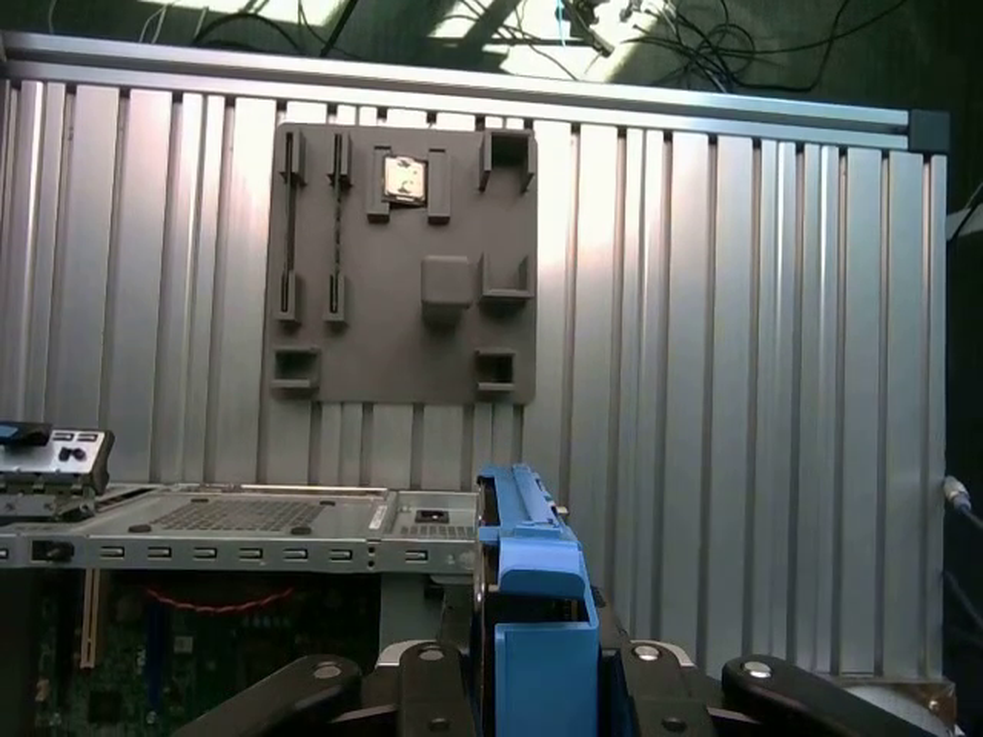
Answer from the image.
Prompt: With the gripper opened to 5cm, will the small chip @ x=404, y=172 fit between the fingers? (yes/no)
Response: Yes

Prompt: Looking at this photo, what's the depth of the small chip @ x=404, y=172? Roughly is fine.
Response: Its depth is about 47cm.

